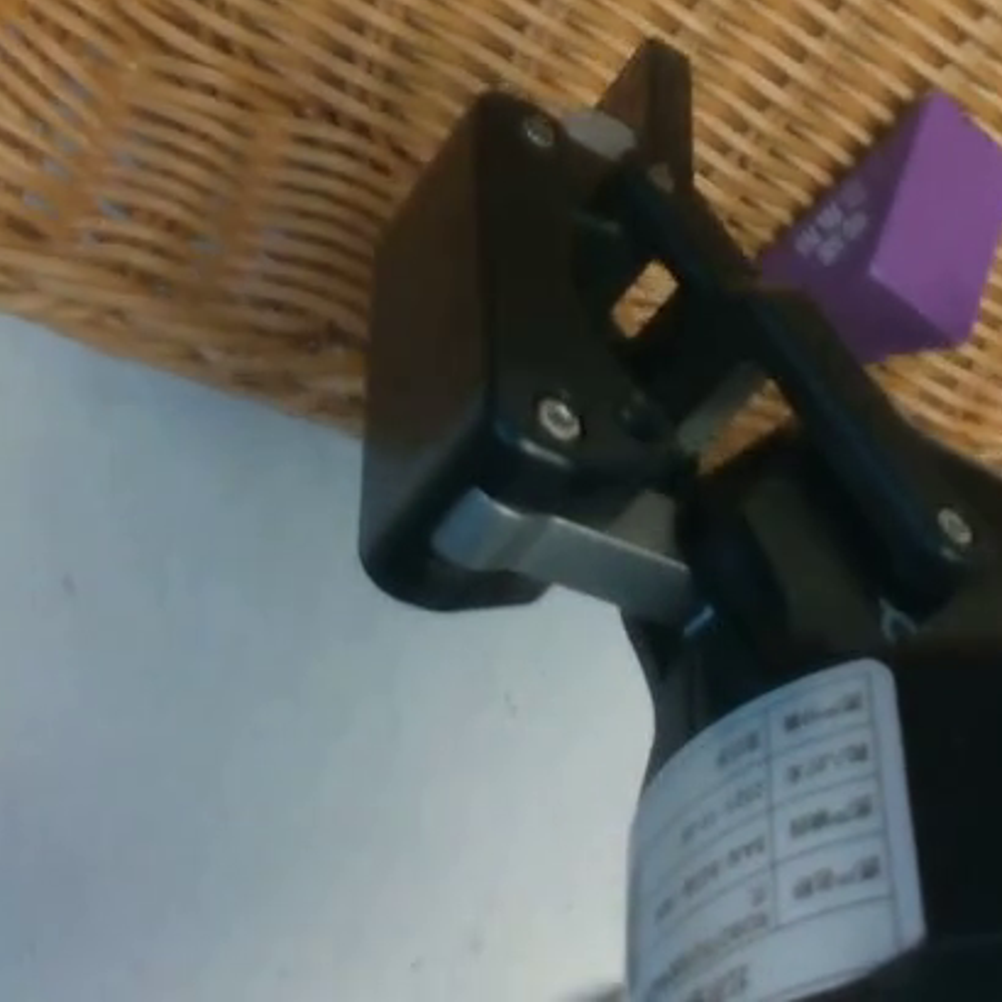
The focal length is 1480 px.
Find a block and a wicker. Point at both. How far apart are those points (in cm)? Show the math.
Block: at (905, 230), depth ≈ 27.4 cm
Wicker: at (230, 120), depth ≈ 25.6 cm
Offset across the image ≈ 12.0 cm
Depth offset = 27.4 − 25.6 = 1.8 cm
Distance = √(offset across the image² + depth offset²) = √(12.0² + 1.8²) = 12.1 cm
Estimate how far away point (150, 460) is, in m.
0.306
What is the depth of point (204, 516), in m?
0.316
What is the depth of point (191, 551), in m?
0.320
